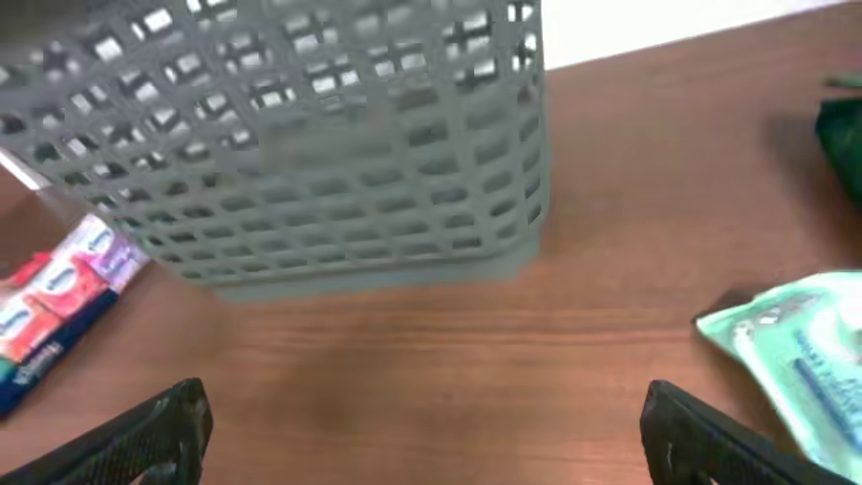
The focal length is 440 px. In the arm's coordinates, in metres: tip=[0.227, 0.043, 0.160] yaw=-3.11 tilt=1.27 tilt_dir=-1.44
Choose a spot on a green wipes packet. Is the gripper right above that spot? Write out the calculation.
Green wipes packet: at (791, 334)
Going straight down, the gripper lands: below the image
Offset right in the image ~ 0.139 m
Offset up in the image ~ 0.077 m
Image right, in the arm's axes = (cos(yaw), sin(yaw)) = (cos(-3.11), sin(-3.11)) = (-1.000, -0.032)
Image up, in the arm's axes = (-sin(yaw), cos(yaw)) = (0.032, -1.000)
Move = offset right * image right + offset up * image up = 0.139 * (-1.000, -0.032) + 0.077 * (0.032, -1.000) = (-0.137, -0.081) m
New position = tip + move = (0.227, 0.043) + (-0.137, -0.081) = (0.090, -0.038) m
Length of the move = sqrt((-0.137)**2 + (-0.081)**2) = 0.159 m
Lined up (within 0.02 m)? 0.159 >= 0.02, so no
